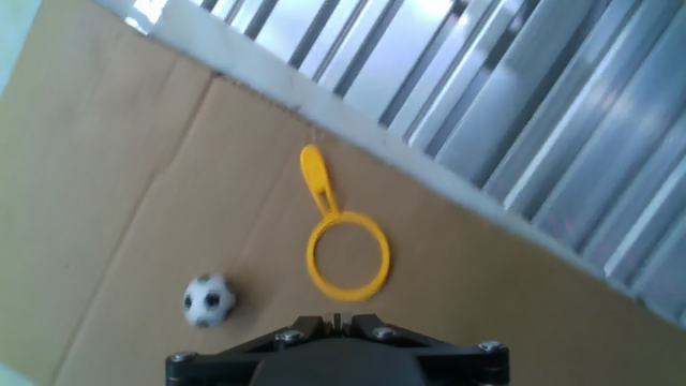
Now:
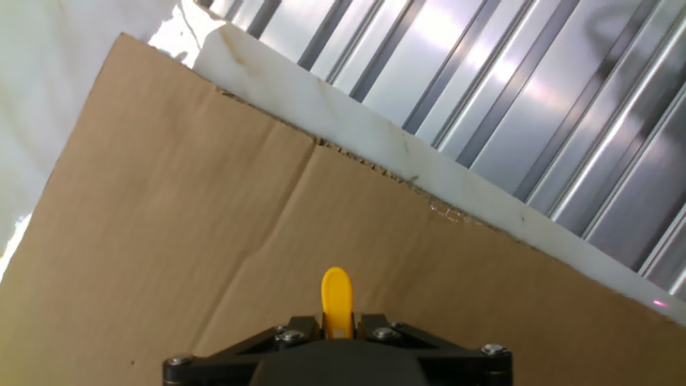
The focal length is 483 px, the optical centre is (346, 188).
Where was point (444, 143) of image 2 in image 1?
[322, 77]
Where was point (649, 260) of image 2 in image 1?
[493, 175]
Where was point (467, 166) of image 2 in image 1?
[341, 97]
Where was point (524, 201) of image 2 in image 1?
[388, 125]
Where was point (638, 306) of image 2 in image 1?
[475, 212]
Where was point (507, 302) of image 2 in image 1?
[369, 210]
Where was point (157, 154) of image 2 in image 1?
[83, 87]
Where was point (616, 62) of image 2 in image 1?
[467, 4]
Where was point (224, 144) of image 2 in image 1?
[138, 77]
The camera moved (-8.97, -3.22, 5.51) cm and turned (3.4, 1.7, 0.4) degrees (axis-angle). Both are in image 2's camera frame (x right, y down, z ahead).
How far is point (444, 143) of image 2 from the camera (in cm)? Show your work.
Same point in image 1: (322, 77)
Lens distortion: small
Corrected for the turn = (322, 77) rotated by (-3.4, -1.7, -0.4) degrees = (307, 107)
Disparity in x = 307 - 444 = -137 px
Pixels from centre = 307 - 346 = -39 px
Depth = (focal length * move right - pixels from centre * move ahead) / disparity = (483 * (-8.97) - (-39) * 5.51) / (-137) = (-4332.51 - (-214.89)) / (-137) = -4117.62 / (-137) = 30.1 cm
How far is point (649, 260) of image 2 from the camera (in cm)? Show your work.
Same point in image 1: (493, 175)
Lens distortion: small
Corrected for the turn = (493, 175) rotated by (-3.4, -1.7, -0.4) degrees = (477, 203)
Disparity in x = 477 - 649 = -172 px
Pixels from centre = 477 - 346 = 131 px
Depth = (focal length * move right - pixels from centre * move ahead) / disparity = (483 * (-8.97) - 131 * 5.51) / (-172) = (-4332.51 - 721.81) / (-172) = -5054.32 / (-172) = 29.4 cm
